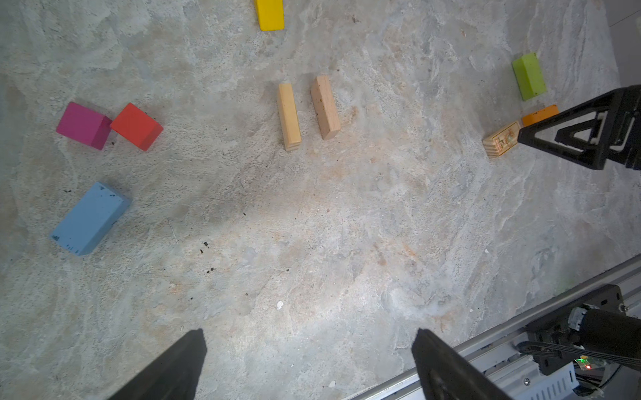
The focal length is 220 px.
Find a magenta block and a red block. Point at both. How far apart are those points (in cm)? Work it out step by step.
Magenta block: pixel (83, 125), depth ≈ 20.9 cm
Red block: pixel (137, 127), depth ≈ 21.9 cm
Gap in the image plane ≈ 4.2 cm
Depth gap = 21.9 - 20.9 = 1.0 cm
Straight-line distance = √(gap in the image plane² + depth gap²) = √(4.2² + 1.0²) = 4.3 cm
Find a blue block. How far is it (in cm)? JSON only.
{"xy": [87, 222], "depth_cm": 20.7}
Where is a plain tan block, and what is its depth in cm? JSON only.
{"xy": [321, 89], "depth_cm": 24.8}
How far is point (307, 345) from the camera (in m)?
0.26
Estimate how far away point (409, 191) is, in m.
0.30
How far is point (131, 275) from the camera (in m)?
0.23
